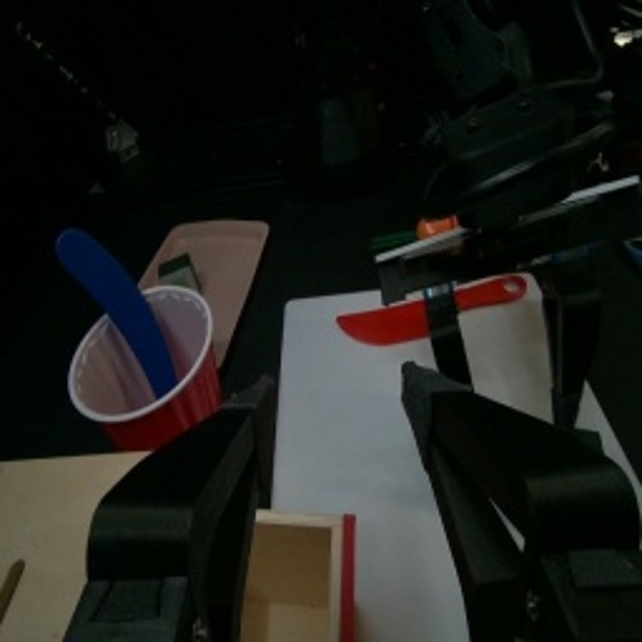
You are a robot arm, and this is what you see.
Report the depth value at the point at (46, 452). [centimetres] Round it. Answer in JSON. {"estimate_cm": 34}
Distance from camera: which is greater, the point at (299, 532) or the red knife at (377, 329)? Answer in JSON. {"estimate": "red knife at (377, 329)"}
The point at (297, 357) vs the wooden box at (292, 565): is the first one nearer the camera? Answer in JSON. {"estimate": false}
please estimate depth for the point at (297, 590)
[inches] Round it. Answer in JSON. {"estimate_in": 9}
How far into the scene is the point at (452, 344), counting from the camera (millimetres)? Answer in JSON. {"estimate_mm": 240}
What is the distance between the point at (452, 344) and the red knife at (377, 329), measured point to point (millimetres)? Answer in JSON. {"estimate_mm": 129}
